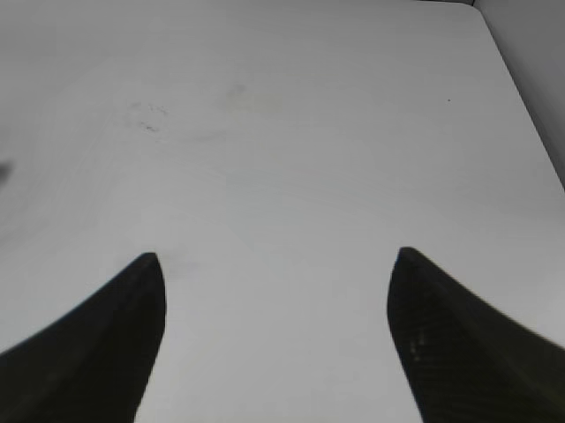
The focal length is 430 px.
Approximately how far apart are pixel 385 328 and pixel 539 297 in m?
0.127

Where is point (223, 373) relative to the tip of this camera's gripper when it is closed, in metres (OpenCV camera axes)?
(-0.040, 0.096, 0.176)

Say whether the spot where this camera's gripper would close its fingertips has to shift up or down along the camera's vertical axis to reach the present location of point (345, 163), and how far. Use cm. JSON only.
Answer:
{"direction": "up", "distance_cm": 5.6}

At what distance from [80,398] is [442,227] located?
348 mm

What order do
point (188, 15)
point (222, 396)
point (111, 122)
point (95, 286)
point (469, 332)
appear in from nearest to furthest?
point (469, 332)
point (222, 396)
point (95, 286)
point (111, 122)
point (188, 15)

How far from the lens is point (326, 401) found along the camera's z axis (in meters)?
0.289

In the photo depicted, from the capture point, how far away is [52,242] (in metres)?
0.351

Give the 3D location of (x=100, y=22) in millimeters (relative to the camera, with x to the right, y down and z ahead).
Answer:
(-229, -215, 543)

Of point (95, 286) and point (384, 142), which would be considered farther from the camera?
point (384, 142)

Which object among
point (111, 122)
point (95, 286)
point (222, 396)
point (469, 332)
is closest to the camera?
point (469, 332)

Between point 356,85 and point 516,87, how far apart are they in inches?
8.17

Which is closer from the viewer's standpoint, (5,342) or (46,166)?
(5,342)

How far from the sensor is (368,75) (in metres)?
0.498

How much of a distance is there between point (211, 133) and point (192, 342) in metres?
0.208

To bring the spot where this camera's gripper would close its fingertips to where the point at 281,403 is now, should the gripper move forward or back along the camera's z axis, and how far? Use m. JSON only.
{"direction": "forward", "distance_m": 0.166}

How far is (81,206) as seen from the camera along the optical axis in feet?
1.227

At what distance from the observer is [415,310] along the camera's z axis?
10.3cm

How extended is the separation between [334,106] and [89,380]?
0.420m

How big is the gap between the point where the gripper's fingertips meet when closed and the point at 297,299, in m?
0.217

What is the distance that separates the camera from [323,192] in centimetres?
39.3

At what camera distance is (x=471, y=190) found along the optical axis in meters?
0.401

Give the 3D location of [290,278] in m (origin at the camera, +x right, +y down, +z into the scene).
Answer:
(0.004, 0.066, 0.341)

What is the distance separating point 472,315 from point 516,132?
0.425 m

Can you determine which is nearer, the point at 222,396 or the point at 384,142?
the point at 222,396

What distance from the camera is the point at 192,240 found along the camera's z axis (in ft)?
1.176

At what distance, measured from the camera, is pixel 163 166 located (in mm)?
405

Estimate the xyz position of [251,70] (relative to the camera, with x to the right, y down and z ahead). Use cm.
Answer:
(-3.8, -14.4, 49.6)
